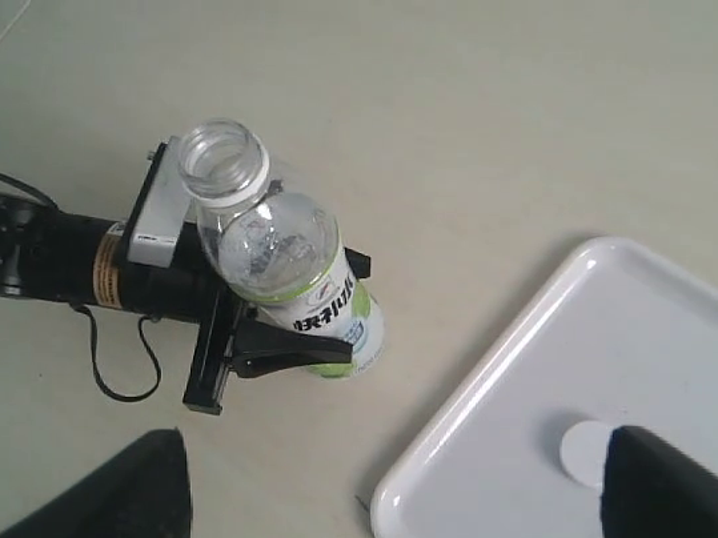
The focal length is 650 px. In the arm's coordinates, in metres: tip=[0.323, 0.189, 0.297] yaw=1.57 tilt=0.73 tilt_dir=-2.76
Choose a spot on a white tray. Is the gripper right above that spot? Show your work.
White tray: pixel (625, 340)
Spot straight below the gripper: (541, 500)
Gap right in the picture: about 0.060 m
Gap up in the picture: about 0.101 m
Picture right, in the arm's axes = (cos(yaw), sin(yaw)) = (cos(1.57), sin(1.57)) = (0.001, 1.000)
Picture up, in the arm's axes = (-sin(yaw), cos(yaw)) = (-1.000, 0.001)
Move = gap right * picture right + gap up * picture up = 0.060 * (0.001, 1.000) + 0.101 * (-1.000, 0.001) = (-0.101, 0.060) m
Target = tip + move = (0.323, 0.189) + (-0.101, 0.060) = (0.222, 0.249) m
Distance to move = sqrt((-0.101)^2 + 0.060^2) = 0.117 m
Lined up (within 0.02 m)? 0.117 >= 0.02, so no
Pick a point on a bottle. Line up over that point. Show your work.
Bottle: pixel (269, 240)
Spot straight below the gripper: (541, 500)
Gap right in the picture: about -0.097 m
Gap up in the picture: about 0.107 m
Picture right, in the arm's axes = (cos(yaw), sin(yaw)) = (cos(1.57), sin(1.57)) = (0.001, 1.000)
Picture up, in the arm's axes = (-sin(yaw), cos(yaw)) = (-1.000, 0.001)
Move = gap right * picture right + gap up * picture up = -0.097 * (0.001, 1.000) + 0.107 * (-1.000, 0.001) = (-0.107, -0.097) m
Target = tip + move = (0.323, 0.189) + (-0.107, -0.097) = (0.216, 0.092) m
Distance to move = sqrt((-0.107)^2 + (-0.097)^2) = 0.144 m
Lined up before the move (within 0.02 m)? 0.144 >= 0.02, so no
